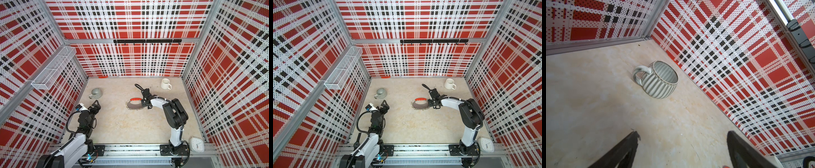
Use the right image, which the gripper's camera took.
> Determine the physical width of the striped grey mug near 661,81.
about 4 inches
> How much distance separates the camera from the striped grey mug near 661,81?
about 9 inches
